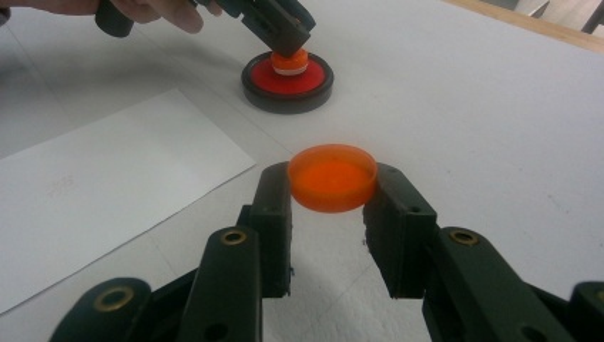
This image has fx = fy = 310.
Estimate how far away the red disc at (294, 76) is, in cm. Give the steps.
Physical span ≈ 5.4 cm
Edges: (251, 76), (324, 76)
Span in the image = 324 - 251 = 73 px
Distance from the camera = focal length * physical span / span in the image = 310 * 5.4 / 73 = 22.9 cm
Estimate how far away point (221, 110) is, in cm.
22.1
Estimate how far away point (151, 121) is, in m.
0.212
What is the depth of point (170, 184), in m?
0.177
